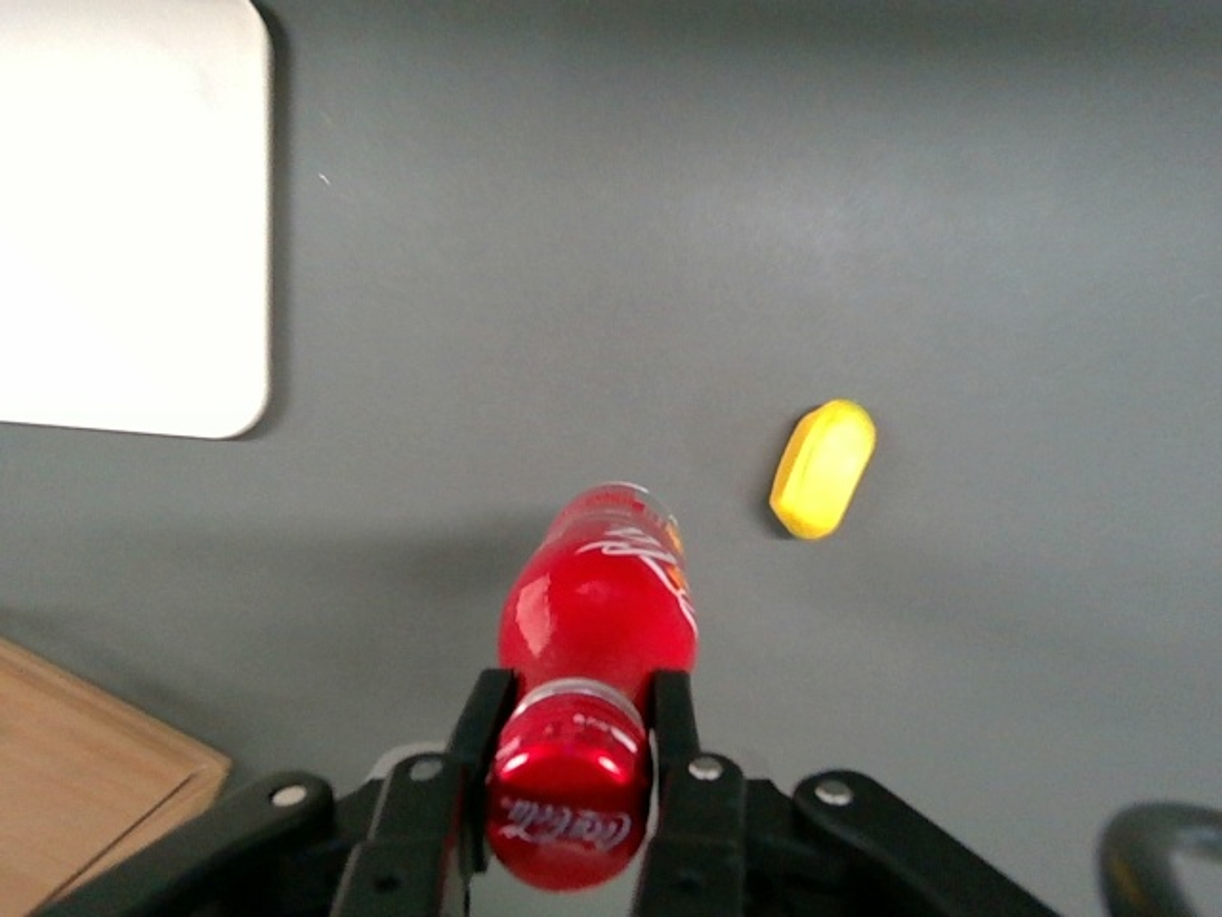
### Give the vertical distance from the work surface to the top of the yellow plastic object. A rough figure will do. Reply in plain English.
Its top is 0.04 m up.

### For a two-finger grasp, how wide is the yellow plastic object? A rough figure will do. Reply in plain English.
Close to 0.05 m.

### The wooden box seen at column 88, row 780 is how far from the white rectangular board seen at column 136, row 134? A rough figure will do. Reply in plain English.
Looks like 0.39 m.

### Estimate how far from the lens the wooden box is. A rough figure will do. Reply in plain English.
Roughly 0.43 m from the viewpoint.

